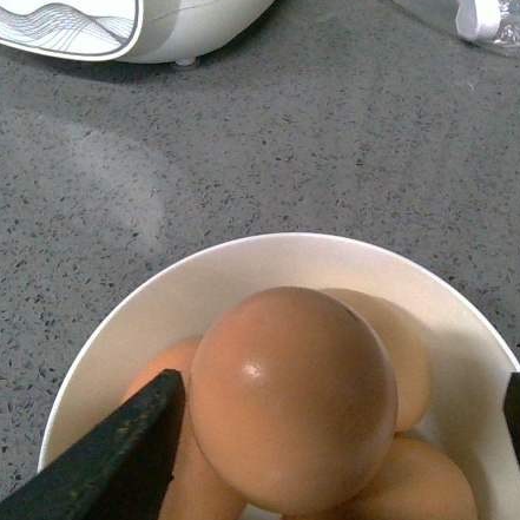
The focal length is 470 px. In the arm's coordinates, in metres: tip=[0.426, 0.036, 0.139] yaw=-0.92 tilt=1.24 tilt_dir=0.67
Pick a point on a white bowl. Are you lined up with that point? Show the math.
White bowl: at (173, 308)
Going straight down, the gripper lands at: (336, 384)
Offset right in the image ≈ -0.045 m
Offset up in the image ≈ 0.035 m
Image right, in the arm's axes = (cos(yaw), sin(yaw)) = (cos(-0.92), sin(-0.92)) = (0.606, -0.796)
Image up, in the arm's axes = (-sin(yaw), cos(yaw)) = (0.796, 0.606)
Move = offset right × image right + offset up × image up = -0.045 × (0.606, -0.796) + 0.035 × (0.796, 0.606) = (0.001, 0.057) m
Target = tip + move = (0.426, 0.036) + (0.001, 0.057) = (0.427, 0.093) m
Length of the move = √(0.001² + 0.057²) = 0.057 m
Lined up (within 0.02 m)? 0.057 ≥ 0.02, so no
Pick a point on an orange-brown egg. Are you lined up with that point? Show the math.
Orange-brown egg: at (394, 326)
Going straight down, the gripper lands at: (336, 384)
Offset right in the image ≈ 0.018 m
Offset up in the image ≈ 0.027 m
Image right, in the arm's axes = (cos(yaw), sin(yaw)) = (cos(-0.92), sin(-0.92)) = (0.606, -0.796)
Image up, in the arm's axes = (-sin(yaw), cos(yaw)) = (0.796, 0.606)
Move = offset right × image right + offset up × image up = 0.018 × (0.606, -0.796) + 0.027 × (0.796, 0.606) = (0.032, 0.002) m
Target = tip + move = (0.426, 0.036) + (0.032, 0.002) = (0.458, 0.038) m
Length of the move = √(0.032² + 0.002²) = 0.032 m
Lined up (within 0.02 m)? 0.032 ≥ 0.02, so no
